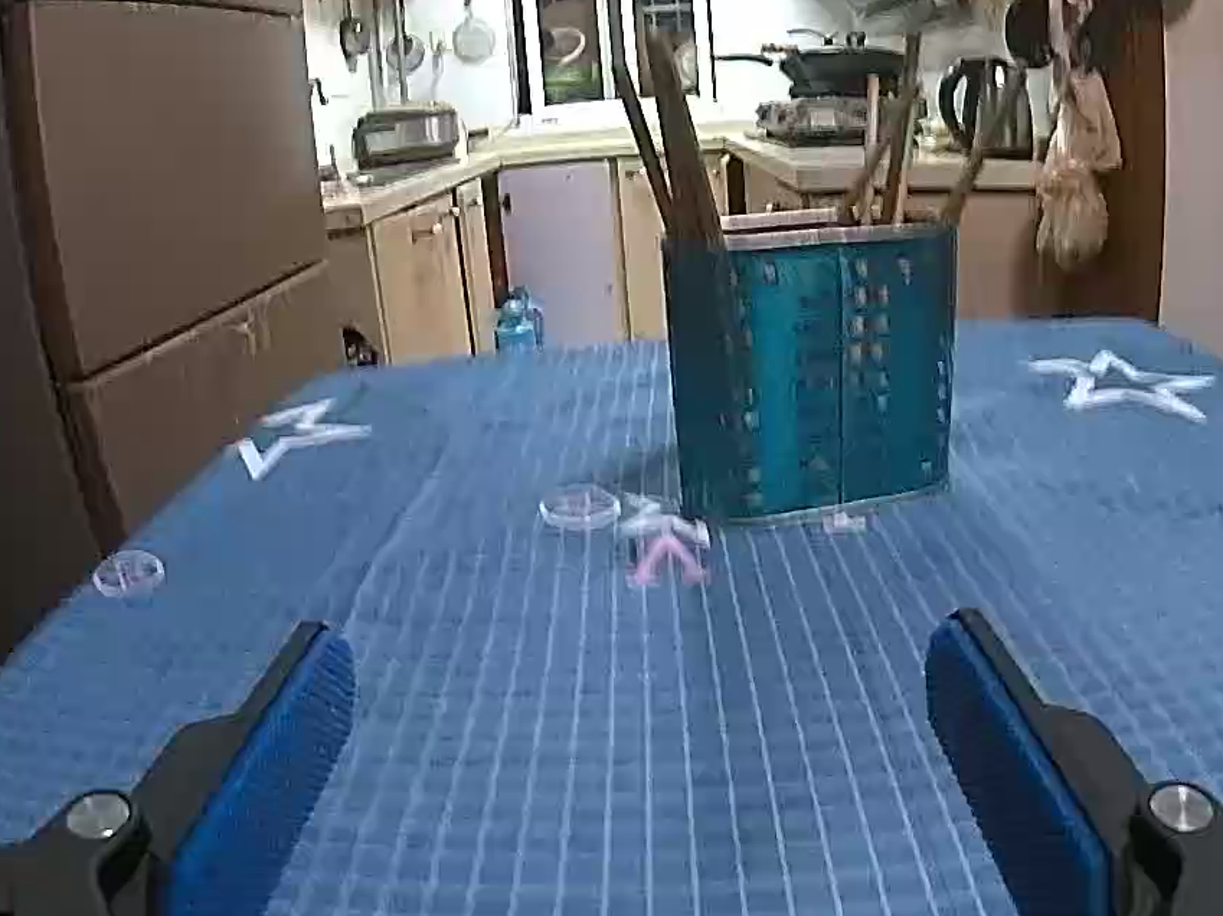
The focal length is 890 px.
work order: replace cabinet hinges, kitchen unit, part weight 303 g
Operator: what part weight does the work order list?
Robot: the work order lists a part weight of 303 g.
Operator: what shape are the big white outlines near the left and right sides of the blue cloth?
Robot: they're star shapes.
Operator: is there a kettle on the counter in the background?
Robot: yes, on the right
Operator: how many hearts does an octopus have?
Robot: an octopus has three hearts.
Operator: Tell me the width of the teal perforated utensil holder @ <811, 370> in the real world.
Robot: 14.2 cm
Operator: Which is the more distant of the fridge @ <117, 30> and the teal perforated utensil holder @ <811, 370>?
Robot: The fridge
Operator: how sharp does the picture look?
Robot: a bit soft and grainy
